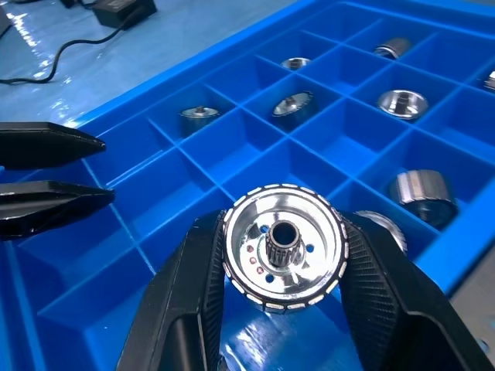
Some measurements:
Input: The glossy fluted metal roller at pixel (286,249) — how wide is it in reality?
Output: Approximately 35 millimetres.
